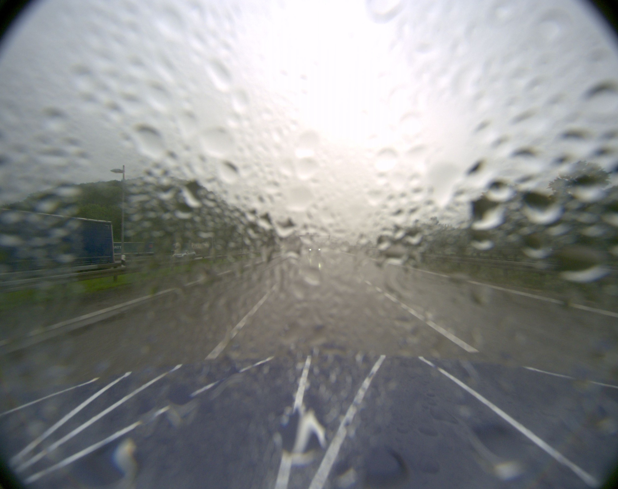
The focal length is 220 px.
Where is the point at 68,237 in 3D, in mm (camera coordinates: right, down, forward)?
(-15033, -567, 13466)

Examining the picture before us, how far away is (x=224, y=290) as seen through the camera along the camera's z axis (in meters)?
8.32

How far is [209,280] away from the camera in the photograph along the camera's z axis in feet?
35.7

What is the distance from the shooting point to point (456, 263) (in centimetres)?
1056

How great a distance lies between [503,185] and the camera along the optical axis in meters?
35.2

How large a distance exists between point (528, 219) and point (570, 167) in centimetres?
1071

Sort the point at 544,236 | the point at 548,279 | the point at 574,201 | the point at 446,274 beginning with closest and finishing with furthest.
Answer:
the point at 548,279, the point at 446,274, the point at 574,201, the point at 544,236

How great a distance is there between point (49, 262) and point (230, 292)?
12775 mm

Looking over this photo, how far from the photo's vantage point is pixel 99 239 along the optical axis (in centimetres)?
1552

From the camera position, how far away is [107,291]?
8711 millimetres

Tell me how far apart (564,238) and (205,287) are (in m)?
38.5

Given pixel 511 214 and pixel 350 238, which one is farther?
pixel 511 214

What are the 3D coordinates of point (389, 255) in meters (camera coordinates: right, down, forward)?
(8.01, 0.90, 21.82)

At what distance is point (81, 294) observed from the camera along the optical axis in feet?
26.5

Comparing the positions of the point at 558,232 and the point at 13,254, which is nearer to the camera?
the point at 13,254

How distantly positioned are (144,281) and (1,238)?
7.29 meters

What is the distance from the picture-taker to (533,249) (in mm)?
29436

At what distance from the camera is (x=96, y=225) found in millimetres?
15327

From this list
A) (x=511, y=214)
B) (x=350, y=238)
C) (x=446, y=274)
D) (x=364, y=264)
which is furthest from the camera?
(x=511, y=214)

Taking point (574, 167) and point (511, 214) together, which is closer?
point (574, 167)

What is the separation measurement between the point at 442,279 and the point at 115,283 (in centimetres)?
1599

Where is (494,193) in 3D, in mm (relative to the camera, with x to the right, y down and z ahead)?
(30021, -8760, 35347)

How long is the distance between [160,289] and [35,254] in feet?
31.4
